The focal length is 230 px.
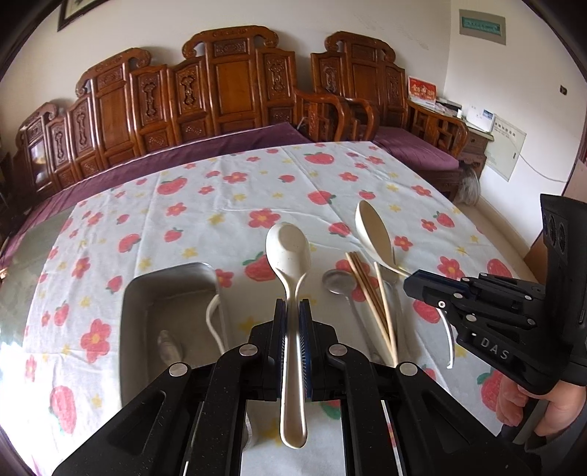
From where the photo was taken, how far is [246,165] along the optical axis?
1.772ft

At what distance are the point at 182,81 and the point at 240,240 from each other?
111.3 centimetres

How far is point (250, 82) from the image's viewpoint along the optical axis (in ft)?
3.258

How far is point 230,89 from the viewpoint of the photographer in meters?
0.981

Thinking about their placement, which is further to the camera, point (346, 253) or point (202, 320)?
point (346, 253)

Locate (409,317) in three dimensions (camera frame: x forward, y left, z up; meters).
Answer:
(0.251, -0.149, -0.100)

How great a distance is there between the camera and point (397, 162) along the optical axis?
0.590 meters

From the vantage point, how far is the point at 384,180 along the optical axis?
50.3 cm

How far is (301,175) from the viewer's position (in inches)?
19.60

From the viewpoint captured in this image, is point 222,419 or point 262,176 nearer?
point 222,419

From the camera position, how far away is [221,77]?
0.932m

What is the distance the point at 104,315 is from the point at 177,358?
16.2 cm

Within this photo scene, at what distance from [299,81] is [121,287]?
1.323 m

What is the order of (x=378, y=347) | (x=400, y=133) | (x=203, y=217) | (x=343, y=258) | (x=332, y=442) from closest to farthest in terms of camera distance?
1. (x=332, y=442)
2. (x=378, y=347)
3. (x=343, y=258)
4. (x=203, y=217)
5. (x=400, y=133)

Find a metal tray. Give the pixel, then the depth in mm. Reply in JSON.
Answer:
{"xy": [131, 305], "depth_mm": 211}

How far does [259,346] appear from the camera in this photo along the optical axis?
0.083m

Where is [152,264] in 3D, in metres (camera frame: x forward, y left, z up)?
(0.307, 0.222, -0.039)

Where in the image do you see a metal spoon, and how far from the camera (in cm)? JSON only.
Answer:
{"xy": [336, 281], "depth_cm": 28.9}

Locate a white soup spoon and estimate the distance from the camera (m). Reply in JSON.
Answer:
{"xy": [289, 253], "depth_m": 0.140}

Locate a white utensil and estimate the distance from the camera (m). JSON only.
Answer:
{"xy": [210, 315], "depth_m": 0.236}

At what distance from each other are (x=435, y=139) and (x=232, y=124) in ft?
3.917
